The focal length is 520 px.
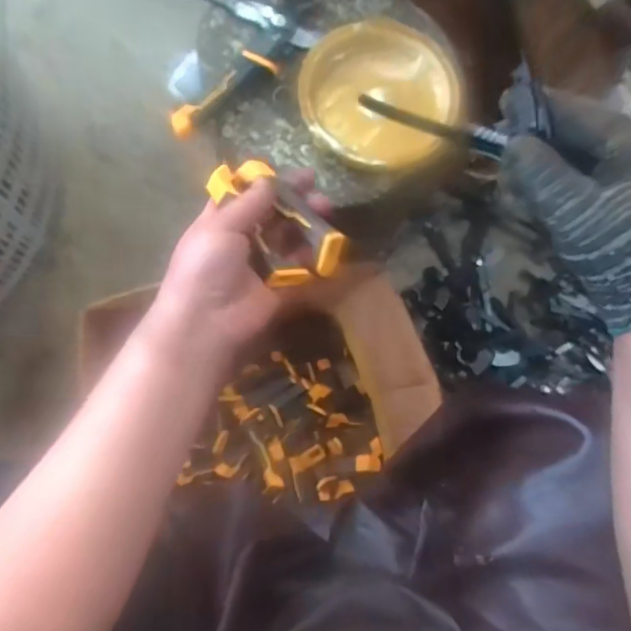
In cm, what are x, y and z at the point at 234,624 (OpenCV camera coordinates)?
(-5.9, 22.6, 37.9)

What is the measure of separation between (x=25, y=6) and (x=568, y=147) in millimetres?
900

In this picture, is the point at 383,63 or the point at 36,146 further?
the point at 36,146

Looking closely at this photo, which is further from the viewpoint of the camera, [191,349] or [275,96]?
[275,96]

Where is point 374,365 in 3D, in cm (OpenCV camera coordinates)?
(6.8, 5.7, 59.7)

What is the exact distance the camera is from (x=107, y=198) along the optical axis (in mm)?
771

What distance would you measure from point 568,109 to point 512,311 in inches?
19.72

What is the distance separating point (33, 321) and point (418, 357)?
55.2cm

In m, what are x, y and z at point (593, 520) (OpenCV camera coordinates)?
(0.183, 0.135, 0.340)

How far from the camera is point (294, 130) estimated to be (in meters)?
0.44

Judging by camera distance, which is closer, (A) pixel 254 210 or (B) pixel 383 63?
(A) pixel 254 210

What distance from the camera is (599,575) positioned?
33.1cm

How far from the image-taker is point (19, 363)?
0.73 metres

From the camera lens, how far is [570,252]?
0.29 metres

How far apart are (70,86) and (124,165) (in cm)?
16.1

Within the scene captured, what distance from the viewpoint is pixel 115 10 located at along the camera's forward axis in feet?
2.81

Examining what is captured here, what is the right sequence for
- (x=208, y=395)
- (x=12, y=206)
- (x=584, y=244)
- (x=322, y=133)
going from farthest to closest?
1. (x=12, y=206)
2. (x=322, y=133)
3. (x=208, y=395)
4. (x=584, y=244)

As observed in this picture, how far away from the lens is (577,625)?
332 mm

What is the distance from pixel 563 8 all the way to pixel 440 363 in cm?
49.0

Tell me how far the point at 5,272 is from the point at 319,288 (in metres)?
0.40

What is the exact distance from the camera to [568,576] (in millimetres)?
343

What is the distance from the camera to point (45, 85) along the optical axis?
0.80 metres

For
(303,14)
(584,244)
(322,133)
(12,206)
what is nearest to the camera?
(584,244)
